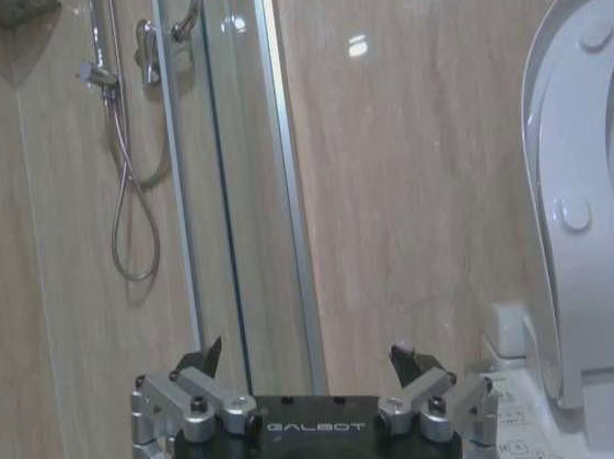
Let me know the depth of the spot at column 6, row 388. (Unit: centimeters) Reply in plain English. From where the picture was taken, the spot at column 6, row 388 is about 93.7 cm away.
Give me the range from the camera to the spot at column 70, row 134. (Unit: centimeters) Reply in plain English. The range from the camera to the spot at column 70, row 134 is 103.5 cm.
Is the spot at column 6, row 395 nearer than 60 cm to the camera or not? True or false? false
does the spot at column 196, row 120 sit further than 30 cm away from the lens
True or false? true
